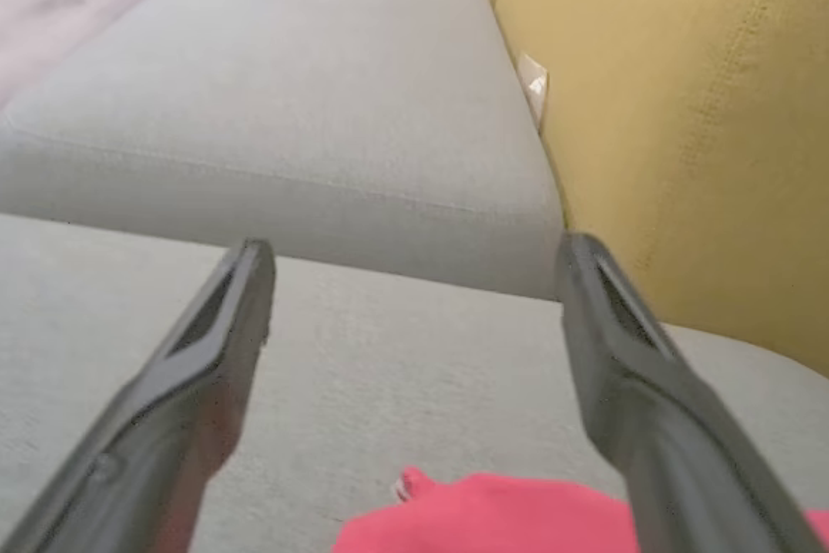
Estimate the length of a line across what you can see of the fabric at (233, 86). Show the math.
Physical span ≈ 50.0 cm
Edge pixels: (64, 60), (535, 135)
Span in pixels = √((535 - 64)² + (135 - 60)²) = 477 px
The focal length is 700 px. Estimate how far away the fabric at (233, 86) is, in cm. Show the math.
Distance = focal length · physical span / span in pixels = 700 · 50.0 / 477 = 73.4 cm
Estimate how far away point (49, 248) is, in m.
0.42
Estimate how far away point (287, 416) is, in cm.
32.1
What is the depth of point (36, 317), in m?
0.35
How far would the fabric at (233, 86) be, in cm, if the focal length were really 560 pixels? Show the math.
Distance = focal length · physical span / span in pixels = 560 · 50.0 / 477 = 58.7 cm
